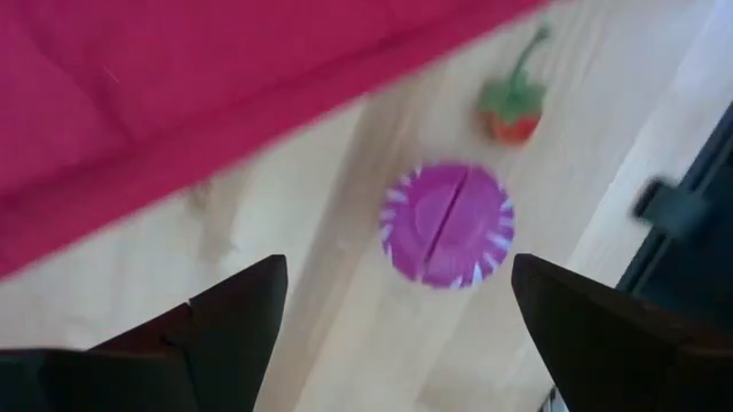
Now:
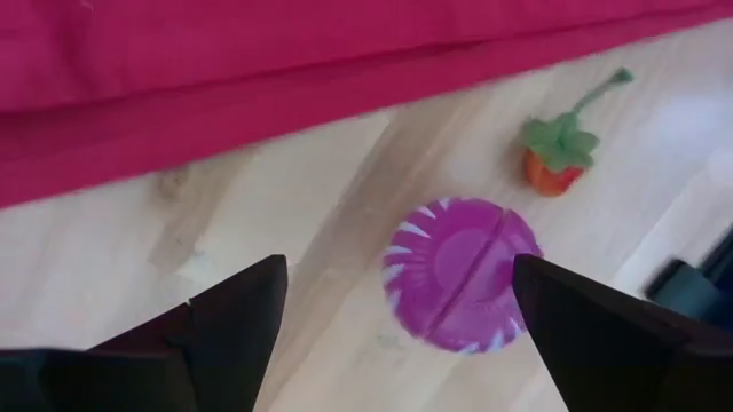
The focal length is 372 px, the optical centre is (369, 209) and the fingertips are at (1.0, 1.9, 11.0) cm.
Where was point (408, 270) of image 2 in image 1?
[395, 228]
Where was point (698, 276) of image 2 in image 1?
[681, 194]
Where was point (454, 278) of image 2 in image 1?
[431, 229]
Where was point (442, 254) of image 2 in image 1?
[419, 211]
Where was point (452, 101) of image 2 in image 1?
[415, 77]
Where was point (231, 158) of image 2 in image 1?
[243, 164]
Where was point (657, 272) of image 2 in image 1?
[639, 197]
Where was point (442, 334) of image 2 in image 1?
[433, 277]
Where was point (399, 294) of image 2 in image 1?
[391, 249]
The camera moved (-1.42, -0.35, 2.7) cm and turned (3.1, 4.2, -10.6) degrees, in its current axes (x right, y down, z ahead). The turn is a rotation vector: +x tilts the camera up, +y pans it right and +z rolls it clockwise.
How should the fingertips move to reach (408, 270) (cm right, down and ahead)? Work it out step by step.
Match in image 1: (395, 228)
Lens distortion: small
Without the rotation = (395, 228) rotated by (-3.1, -4.2, 10.6) degrees = (362, 250)
Disparity in x = 362 − 408 = -46 px
Pixels from centre = 362 − 369 = -7 px
Depth = (focal length × move right − pixels from centre × move ahead) ÷ disparity = (372 × (-1.42) − (-7) × 2.7) ÷ (-46) = (-528.24 − (-18.9)) ÷ (-46) = -509.34 ÷ (-46) = 11.1 cm
Right of the camera = (x − centre x) × depth ÷ focal length = (408 − 369) × 11.1 ÷ 372 = 1.2 cm
Down from the camera = (y − centre y) × depth ÷ focal length = (270 − 209) × 11.1 ÷ 372 = 1.8 cm
Offset = (right, down, depth) − fingertips = (1.2, 1.8, 11.1) − (1.0, 1.9, 11.0) = (0.2, -0.1, 0.1) cm
Between the fingers? yes
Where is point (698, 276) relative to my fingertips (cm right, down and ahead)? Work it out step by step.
Match in image 1: (681, 194)
Lens distortion: small
Without the rotation = (681, 194) rotated by (-3.1, -4.2, 10.6) degrees = (634, 267)
Disparity in x = 634 − 698 = -64 px
Pixels from centre = 634 − 369 = 265 px
Depth = (focal length × move right − pixels from centre × move ahead) ÷ disparity = (372 × (-1.42) − 265 × 2.7) ÷ (-64) = (-528.24 − 715.5) ÷ (-64) = -1243.74 ÷ (-64) = 19.4 cm
Right of the camera ≈ 17.4 cm
Down from the camera ≈ 3.5 cm
Offset = (right, down, depth) − fingertips = (17.4, 3.5, 19.4) − (1.0, 1.9, 11.0) = (16.4, 1.6, 8.4) cm
Between the fingers? no
